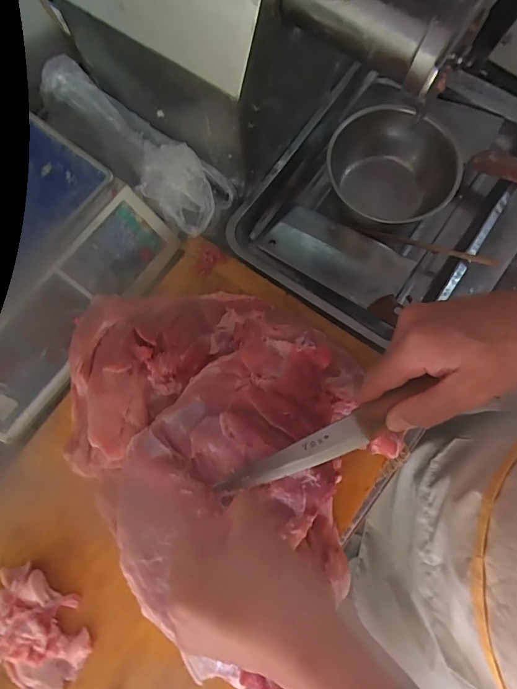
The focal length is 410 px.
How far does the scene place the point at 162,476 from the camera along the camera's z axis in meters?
0.361

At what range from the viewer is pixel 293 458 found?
341 mm

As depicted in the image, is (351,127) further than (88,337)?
Yes

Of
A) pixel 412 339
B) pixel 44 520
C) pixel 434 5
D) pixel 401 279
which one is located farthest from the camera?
pixel 401 279

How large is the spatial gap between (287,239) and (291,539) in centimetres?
38.5

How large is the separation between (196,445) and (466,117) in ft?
1.982

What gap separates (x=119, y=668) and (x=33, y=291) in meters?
0.425

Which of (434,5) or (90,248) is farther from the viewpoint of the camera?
(90,248)

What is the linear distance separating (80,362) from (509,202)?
1.933 feet

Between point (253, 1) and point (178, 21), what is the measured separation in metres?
0.087

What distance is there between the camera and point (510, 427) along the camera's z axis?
1.527 feet

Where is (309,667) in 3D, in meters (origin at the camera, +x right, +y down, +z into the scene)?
(0.028, 0.176, 0.225)

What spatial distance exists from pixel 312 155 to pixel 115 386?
0.416m

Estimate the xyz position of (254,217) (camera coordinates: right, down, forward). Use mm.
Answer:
(-6, -178, 582)

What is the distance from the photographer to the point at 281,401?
15.28 inches

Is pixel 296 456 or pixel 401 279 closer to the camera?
pixel 296 456

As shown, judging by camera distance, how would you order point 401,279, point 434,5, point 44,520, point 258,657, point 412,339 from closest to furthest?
point 258,657
point 412,339
point 434,5
point 44,520
point 401,279

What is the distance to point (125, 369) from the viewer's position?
44.4cm

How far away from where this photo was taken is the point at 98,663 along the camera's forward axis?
1.434ft

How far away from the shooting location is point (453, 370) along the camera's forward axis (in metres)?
0.283

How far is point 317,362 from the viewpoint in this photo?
1.325 feet

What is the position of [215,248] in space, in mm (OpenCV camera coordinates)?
(-55, -123, 530)

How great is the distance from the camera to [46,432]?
50.0 centimetres
